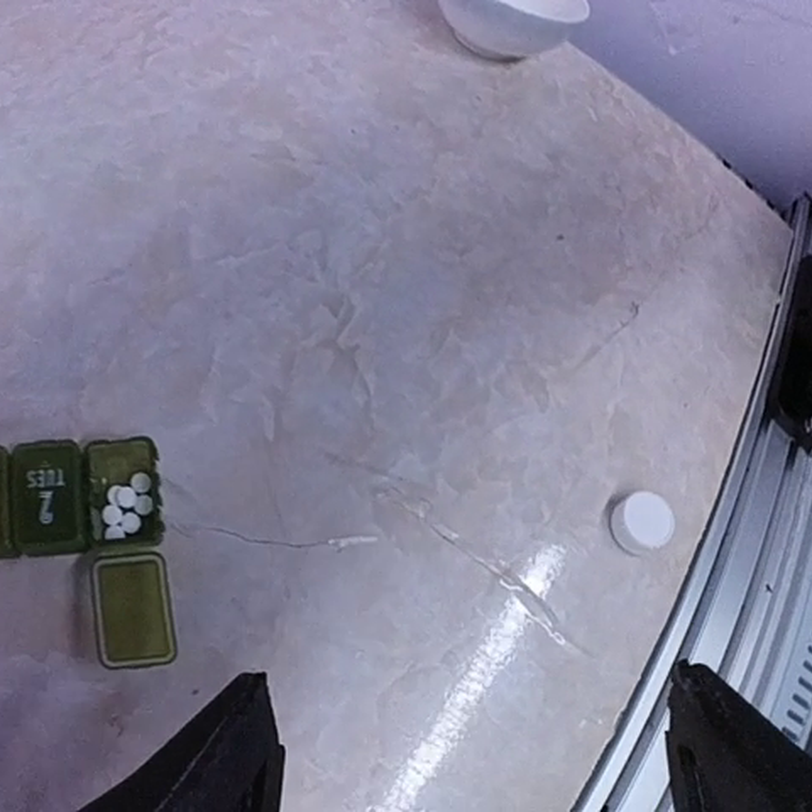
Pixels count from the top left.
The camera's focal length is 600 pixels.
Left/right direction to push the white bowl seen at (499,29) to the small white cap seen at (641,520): right.
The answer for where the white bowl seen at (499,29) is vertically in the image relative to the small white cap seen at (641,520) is up.
